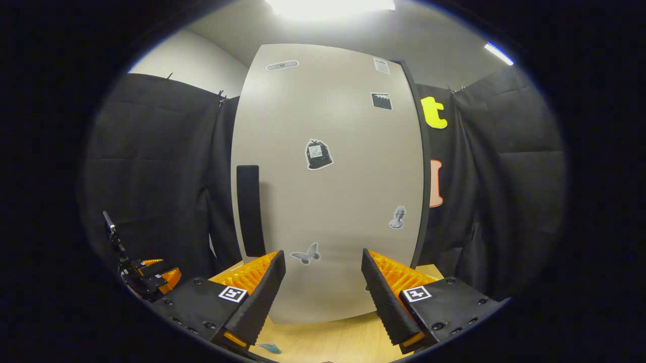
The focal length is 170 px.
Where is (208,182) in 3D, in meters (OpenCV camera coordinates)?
(-0.734, -0.022, 0.841)

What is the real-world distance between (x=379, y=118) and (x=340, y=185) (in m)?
0.17

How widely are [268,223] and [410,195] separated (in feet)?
0.92

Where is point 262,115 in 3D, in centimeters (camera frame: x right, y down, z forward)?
(-12.3, -15.8, 27.9)

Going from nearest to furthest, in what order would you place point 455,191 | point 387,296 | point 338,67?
point 387,296 < point 338,67 < point 455,191

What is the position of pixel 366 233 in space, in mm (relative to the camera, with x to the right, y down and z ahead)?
(81, 103, 287)

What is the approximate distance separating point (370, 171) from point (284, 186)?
0.16 meters

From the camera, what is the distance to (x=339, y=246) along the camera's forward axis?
0.28 m

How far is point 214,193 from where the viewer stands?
2.775ft

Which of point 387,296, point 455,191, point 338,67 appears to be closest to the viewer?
point 387,296

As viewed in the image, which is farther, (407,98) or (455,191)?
(455,191)

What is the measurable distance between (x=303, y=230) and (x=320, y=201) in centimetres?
6.8

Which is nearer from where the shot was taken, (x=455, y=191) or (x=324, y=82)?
(x=324, y=82)

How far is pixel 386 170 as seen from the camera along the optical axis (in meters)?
0.29

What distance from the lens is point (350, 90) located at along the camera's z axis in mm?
278

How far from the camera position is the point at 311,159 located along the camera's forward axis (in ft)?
0.92

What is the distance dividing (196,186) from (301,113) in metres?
0.90

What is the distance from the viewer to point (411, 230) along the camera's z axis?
0.30 m

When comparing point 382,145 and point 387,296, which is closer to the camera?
point 387,296

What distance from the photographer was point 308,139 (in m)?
0.28

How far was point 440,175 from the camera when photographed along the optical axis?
0.79 meters

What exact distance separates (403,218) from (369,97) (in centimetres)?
29.1

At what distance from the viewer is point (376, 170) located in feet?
0.94
